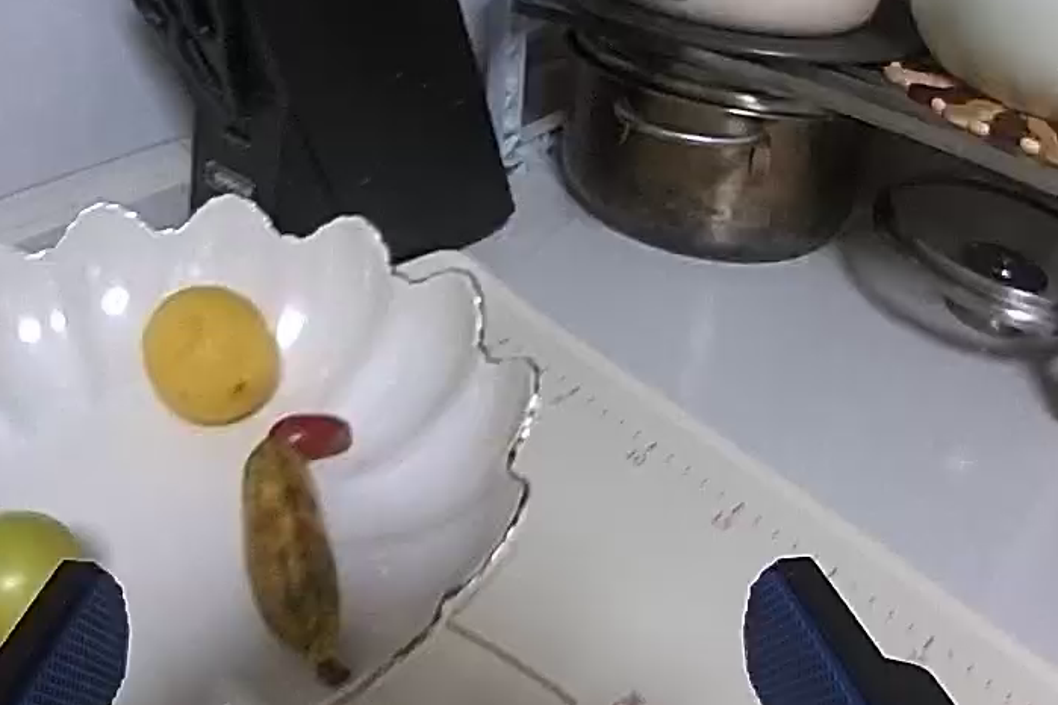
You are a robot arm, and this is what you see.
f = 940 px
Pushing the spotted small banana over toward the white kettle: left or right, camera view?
right
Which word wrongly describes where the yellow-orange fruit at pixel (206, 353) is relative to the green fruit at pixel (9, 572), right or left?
left
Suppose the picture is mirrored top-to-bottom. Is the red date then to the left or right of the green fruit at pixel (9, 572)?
right
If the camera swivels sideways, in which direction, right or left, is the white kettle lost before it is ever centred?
left
